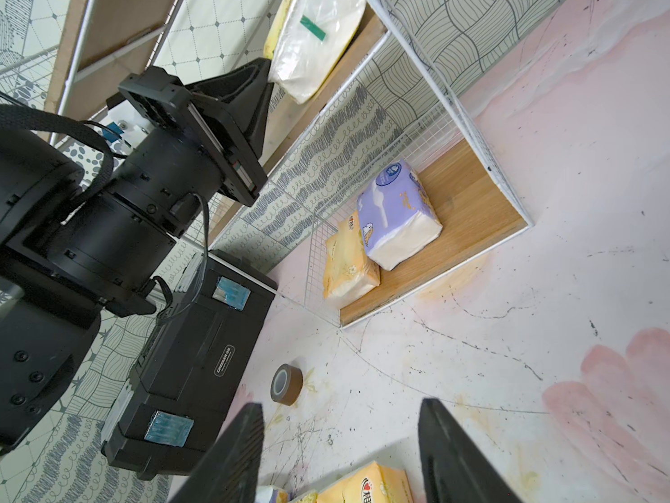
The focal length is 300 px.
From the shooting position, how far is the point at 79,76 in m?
0.252

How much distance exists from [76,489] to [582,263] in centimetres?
93.8

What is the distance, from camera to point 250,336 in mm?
693

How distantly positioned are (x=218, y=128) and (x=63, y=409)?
0.796 metres

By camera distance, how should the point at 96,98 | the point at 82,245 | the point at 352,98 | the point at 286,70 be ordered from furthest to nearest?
the point at 352,98, the point at 96,98, the point at 286,70, the point at 82,245

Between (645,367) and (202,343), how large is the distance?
0.646 metres

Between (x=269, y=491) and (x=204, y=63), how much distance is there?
0.635m

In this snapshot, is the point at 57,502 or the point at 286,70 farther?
the point at 57,502

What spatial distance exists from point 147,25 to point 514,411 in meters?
0.518

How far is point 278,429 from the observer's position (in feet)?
1.641

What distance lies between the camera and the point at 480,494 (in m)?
0.062

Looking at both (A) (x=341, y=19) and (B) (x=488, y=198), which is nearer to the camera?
(A) (x=341, y=19)

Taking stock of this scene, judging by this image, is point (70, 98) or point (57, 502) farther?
point (57, 502)

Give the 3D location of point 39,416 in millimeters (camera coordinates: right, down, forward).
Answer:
(-168, 87, 175)

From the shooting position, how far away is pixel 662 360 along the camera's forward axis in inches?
8.35

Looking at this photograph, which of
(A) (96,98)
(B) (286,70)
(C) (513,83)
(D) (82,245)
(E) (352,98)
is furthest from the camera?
(E) (352,98)

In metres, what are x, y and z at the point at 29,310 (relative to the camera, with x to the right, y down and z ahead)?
(-0.162, 0.029, 0.162)

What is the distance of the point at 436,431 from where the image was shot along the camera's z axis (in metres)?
0.082

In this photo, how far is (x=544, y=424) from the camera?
0.245m

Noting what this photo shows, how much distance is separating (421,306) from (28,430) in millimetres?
361

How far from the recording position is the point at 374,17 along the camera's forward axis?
210mm

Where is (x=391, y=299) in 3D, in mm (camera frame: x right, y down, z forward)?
(80, 62, 426)

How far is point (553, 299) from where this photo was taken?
0.281 metres
